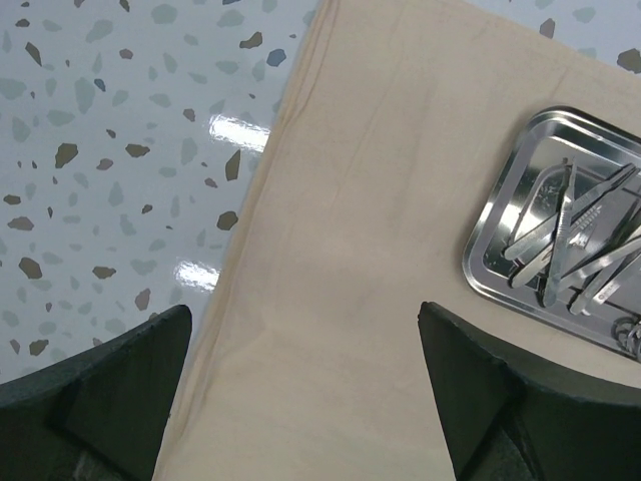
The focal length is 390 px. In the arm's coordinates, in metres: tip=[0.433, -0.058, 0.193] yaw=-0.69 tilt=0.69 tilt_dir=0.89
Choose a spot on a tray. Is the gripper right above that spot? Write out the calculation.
Tray: pixel (562, 132)
Going straight down, the gripper lands at: (315, 241)
Error right in the picture ≈ 0.197 m
Error up in the picture ≈ 0.090 m
Picture right, in the arm's axes = (cos(yaw), sin(yaw)) = (cos(-0.69), sin(-0.69)) = (0.771, -0.637)
Picture up, in the arm's axes = (-sin(yaw), cos(yaw)) = (0.637, 0.771)
Move = error right × picture right + error up × picture up = 0.197 × (0.771, -0.637) + 0.090 × (0.637, 0.771) = (0.209, -0.056) m
New position = tip + move = (0.433, -0.058) + (0.209, -0.056) = (0.642, -0.114) m
Length of the move = √(0.209² + (-0.056)²) = 0.216 m
Lined up (within 0.02 m)? 0.216 ≥ 0.02, so no
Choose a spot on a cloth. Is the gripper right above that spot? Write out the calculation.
Cloth: pixel (413, 94)
Going straight down, the gripper lands at: (315, 241)
Error right in the picture ≈ 0.077 m
Error up in the picture ≈ 0.118 m
Picture right, in the arm's axes = (cos(yaw), sin(yaw)) = (cos(-0.69), sin(-0.69)) = (0.771, -0.637)
Picture up, in the arm's axes = (-sin(yaw), cos(yaw)) = (0.637, 0.771)
Move = error right × picture right + error up × picture up = 0.077 × (0.771, -0.637) + 0.118 × (0.637, 0.771) = (0.135, 0.042) m
New position = tip + move = (0.433, -0.058) + (0.135, 0.042) = (0.568, -0.016) m
Length of the move = √(0.135² + 0.042²) = 0.141 m
Lined up (within 0.02 m)? 0.141 ≥ 0.02, so no
